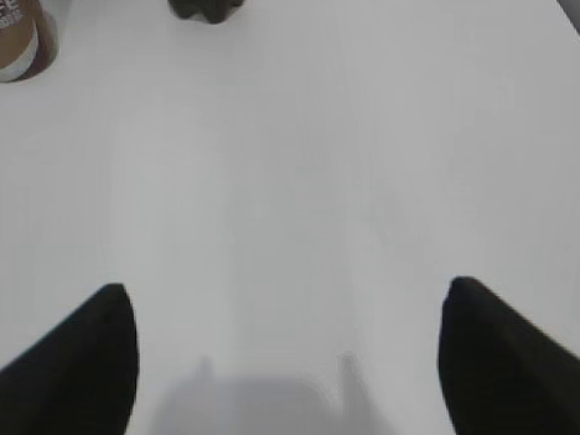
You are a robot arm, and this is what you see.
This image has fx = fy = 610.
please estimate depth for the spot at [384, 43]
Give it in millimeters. roughly 401 mm
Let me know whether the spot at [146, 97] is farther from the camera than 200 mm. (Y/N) Y
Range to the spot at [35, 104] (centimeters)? roughly 37.5 cm
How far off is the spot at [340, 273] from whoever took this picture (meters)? roughly 0.296 m
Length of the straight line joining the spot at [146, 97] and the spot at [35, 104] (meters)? roughly 0.068 m
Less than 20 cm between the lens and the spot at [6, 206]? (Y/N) N
